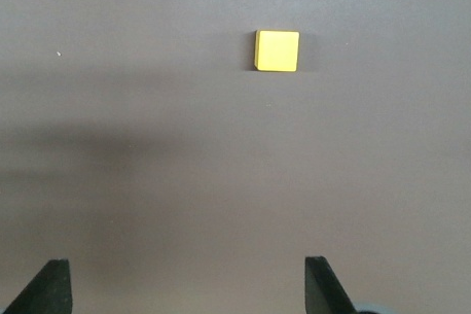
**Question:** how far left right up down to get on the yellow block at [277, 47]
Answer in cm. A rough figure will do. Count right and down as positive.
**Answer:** +9, -11

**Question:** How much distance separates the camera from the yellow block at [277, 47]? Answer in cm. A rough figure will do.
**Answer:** 51

